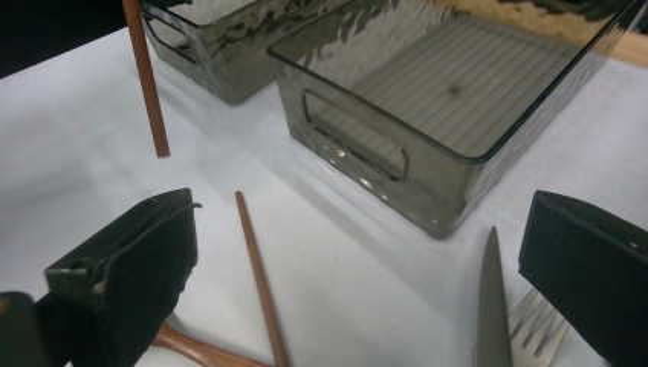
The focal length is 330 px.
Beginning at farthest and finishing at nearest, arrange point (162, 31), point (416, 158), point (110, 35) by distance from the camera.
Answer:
point (110, 35)
point (162, 31)
point (416, 158)

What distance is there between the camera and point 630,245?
0.202 feet

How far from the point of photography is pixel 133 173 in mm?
266

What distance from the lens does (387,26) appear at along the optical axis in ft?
0.967

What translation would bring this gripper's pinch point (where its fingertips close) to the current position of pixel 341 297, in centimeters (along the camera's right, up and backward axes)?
(0.1, -5.9, -7.6)

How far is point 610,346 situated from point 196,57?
1.004 feet

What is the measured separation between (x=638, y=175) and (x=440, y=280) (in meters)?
0.157

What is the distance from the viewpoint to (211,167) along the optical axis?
26.1 centimetres

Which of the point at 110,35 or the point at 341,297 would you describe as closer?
the point at 341,297

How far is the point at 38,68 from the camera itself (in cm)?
38.6

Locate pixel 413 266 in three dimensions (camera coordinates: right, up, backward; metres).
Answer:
(0.053, -0.049, -0.195)

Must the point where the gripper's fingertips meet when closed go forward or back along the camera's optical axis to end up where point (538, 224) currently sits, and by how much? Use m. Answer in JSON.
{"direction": "back", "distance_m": 0.032}

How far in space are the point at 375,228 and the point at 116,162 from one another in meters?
0.220

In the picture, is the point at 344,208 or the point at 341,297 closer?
the point at 341,297

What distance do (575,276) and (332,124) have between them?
166 millimetres

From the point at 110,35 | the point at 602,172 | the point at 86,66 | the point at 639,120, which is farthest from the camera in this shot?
the point at 110,35

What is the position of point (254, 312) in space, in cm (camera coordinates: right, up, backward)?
(-3.9, -7.4, -18.9)

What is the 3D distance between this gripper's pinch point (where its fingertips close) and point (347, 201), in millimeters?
116

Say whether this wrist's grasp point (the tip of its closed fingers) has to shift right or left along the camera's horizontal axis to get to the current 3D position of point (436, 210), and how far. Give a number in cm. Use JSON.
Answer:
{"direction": "right", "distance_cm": 5.3}

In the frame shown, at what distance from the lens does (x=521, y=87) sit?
0.914 feet

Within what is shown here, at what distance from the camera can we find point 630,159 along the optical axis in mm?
227

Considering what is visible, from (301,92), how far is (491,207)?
0.143 m

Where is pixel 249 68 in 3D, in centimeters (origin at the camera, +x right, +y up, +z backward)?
(-6.4, 10.0, -29.0)

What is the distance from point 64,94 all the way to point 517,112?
17.19 inches

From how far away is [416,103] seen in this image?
28.0 cm

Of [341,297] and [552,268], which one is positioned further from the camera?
[341,297]

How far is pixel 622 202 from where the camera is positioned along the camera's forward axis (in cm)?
20.7
